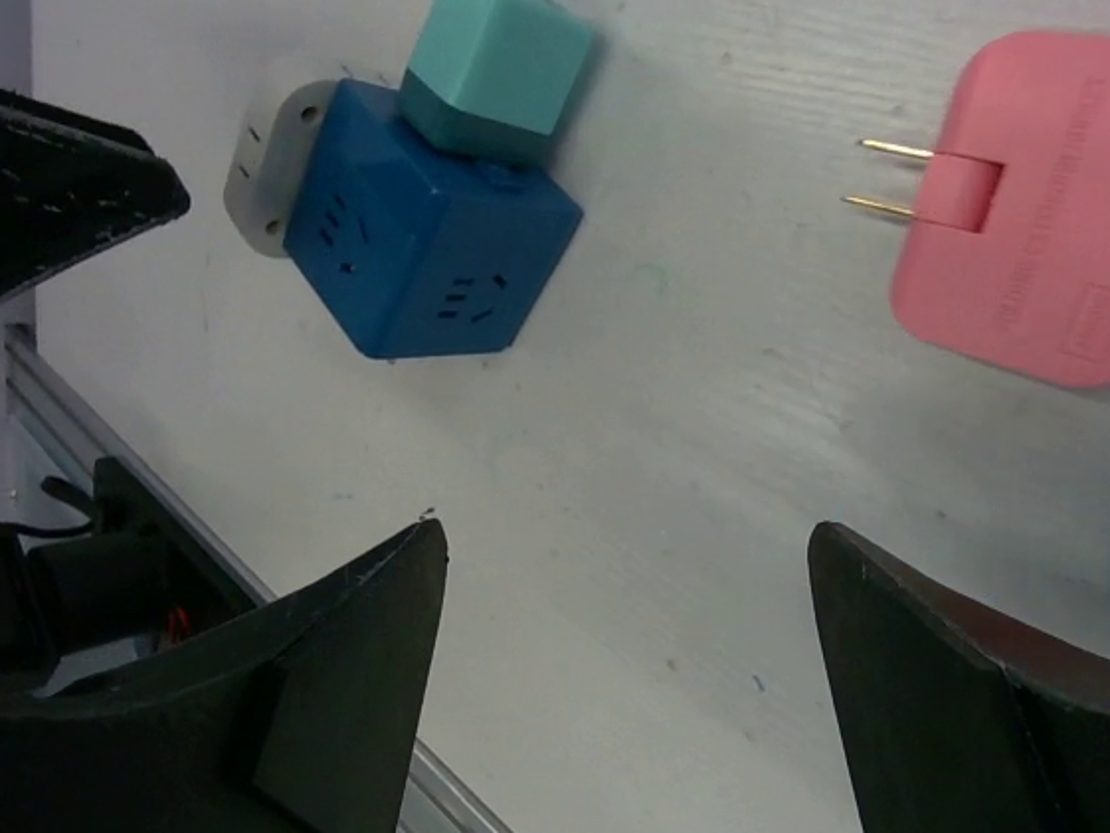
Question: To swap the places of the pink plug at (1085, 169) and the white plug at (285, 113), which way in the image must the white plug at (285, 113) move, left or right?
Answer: Right.

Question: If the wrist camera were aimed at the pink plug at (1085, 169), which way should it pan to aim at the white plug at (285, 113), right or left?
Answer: Left.

